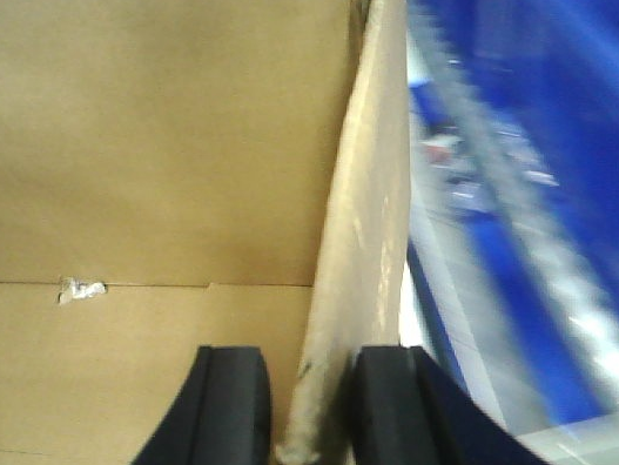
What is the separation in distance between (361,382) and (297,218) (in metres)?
0.227

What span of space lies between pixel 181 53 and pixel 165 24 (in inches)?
0.58

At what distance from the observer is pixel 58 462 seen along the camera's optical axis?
31.9cm

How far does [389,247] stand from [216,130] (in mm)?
116

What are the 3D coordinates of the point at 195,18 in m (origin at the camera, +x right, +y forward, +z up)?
(-0.045, 0.229, 0.084)

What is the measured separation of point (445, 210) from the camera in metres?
0.510

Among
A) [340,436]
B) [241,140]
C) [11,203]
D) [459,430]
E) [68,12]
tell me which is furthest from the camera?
[11,203]

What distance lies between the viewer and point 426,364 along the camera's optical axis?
4.04 inches

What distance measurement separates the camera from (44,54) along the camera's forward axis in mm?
249

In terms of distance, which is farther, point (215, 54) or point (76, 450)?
point (76, 450)

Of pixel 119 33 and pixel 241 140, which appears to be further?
pixel 241 140

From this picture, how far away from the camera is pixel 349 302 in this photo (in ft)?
0.402

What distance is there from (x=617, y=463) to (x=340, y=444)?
0.329m

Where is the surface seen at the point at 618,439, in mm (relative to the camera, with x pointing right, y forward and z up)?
(191, 367, -129)

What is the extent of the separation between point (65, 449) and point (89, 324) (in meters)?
0.080

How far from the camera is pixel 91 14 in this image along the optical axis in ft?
0.760

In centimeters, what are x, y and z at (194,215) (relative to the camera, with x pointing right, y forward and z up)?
(-6.4, 32.4, 0.9)

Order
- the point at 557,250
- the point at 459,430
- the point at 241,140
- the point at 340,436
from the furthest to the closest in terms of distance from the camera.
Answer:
the point at 557,250
the point at 241,140
the point at 340,436
the point at 459,430

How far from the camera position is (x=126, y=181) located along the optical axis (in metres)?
0.305

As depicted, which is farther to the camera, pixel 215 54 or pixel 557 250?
pixel 557 250

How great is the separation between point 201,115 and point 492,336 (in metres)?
0.275

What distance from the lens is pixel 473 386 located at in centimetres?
40.4

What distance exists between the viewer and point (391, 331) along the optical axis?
21.5 cm
